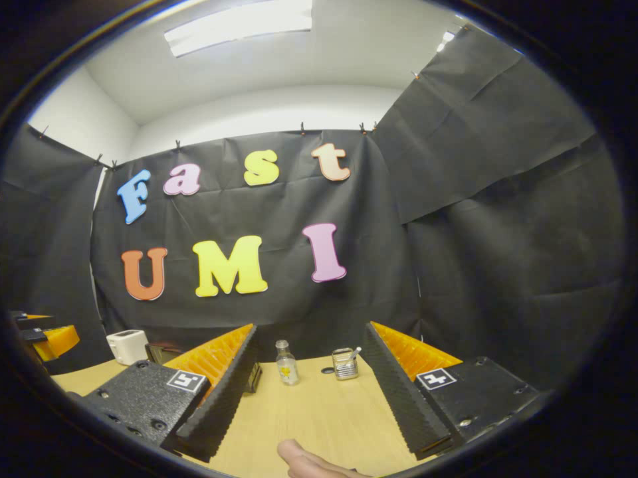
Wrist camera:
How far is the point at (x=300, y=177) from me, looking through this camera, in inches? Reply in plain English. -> The z-distance from the camera to the point at (x=300, y=177) is 44.5 in.
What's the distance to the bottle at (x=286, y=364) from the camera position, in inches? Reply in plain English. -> In camera coordinates, the bottle at (x=286, y=364) has a depth of 22.0 in.
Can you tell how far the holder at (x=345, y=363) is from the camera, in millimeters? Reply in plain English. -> From where the picture was taken, the holder at (x=345, y=363) is about 588 mm away.
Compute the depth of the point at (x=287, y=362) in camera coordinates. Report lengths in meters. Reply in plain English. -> The distance between the lens and the point at (x=287, y=362) is 0.563 m.
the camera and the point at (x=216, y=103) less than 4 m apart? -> Yes.
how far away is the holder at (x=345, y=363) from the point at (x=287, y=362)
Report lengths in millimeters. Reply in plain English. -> Straight-line distance, the point at (x=287, y=362) to the holder at (x=345, y=363): 190 mm.
